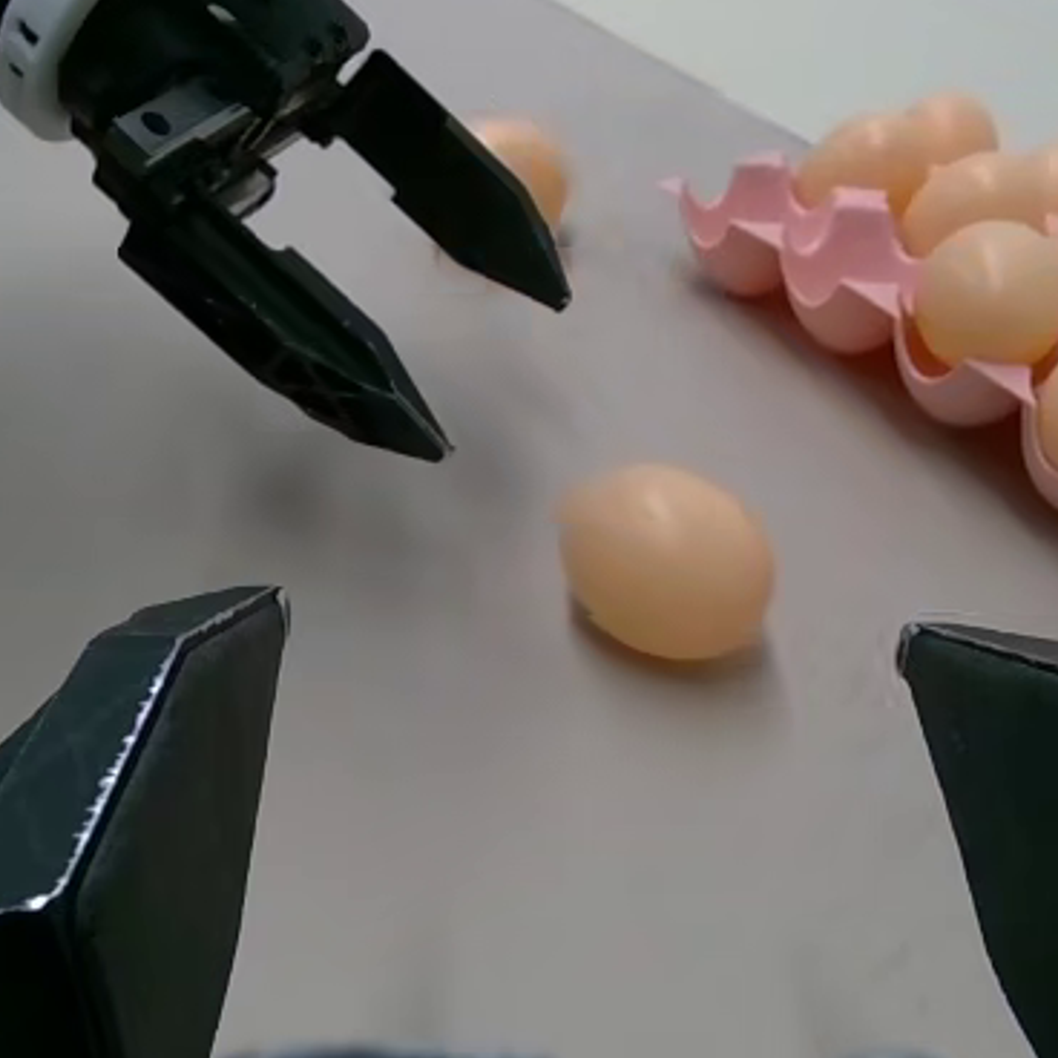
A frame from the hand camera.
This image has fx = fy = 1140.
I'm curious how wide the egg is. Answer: 5 cm
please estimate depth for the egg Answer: 24 cm
